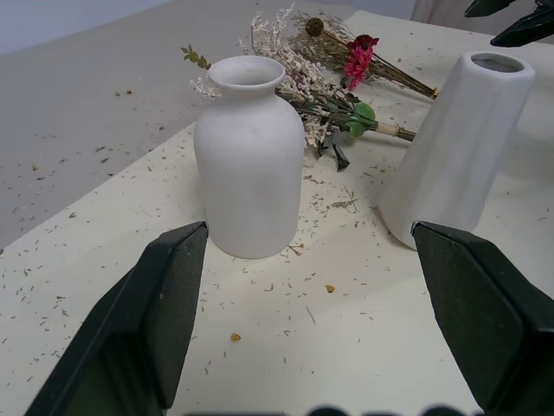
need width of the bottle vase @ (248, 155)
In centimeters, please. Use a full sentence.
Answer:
The bottle vase @ (248, 155) has a width of 7.1cm.
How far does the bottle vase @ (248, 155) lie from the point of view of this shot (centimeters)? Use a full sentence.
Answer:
The bottle vase @ (248, 155) appears at a camera distance of 20.5cm.
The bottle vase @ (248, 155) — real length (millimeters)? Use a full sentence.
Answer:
Tip to tip, the bottle vase @ (248, 155) measures about 147mm.
